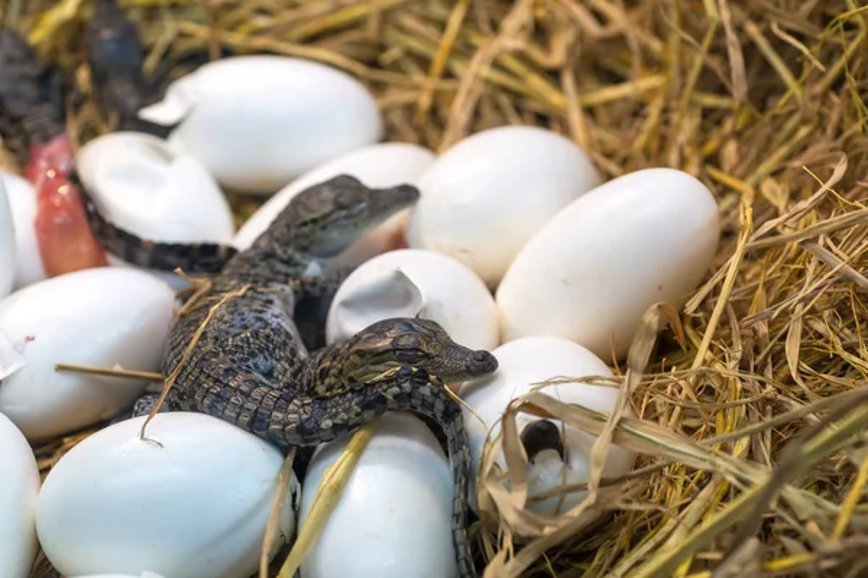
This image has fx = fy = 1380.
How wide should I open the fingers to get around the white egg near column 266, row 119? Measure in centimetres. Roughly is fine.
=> ~4 cm
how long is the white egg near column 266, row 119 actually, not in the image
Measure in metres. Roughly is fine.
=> ~0.08 m
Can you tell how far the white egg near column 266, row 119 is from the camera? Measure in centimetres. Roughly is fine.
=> ~44 cm
